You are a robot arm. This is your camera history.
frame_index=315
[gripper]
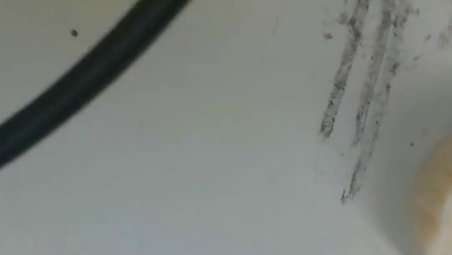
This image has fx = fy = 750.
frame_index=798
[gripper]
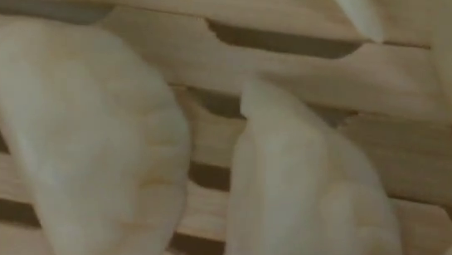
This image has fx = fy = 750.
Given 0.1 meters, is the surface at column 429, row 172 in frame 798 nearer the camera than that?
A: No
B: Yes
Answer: A: No
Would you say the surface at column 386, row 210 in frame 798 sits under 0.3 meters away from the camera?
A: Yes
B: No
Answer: A: Yes
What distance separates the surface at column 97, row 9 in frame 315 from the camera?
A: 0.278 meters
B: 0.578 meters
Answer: A: 0.278 meters
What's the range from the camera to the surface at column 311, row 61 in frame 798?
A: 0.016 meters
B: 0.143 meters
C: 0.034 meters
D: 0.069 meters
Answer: B: 0.143 meters
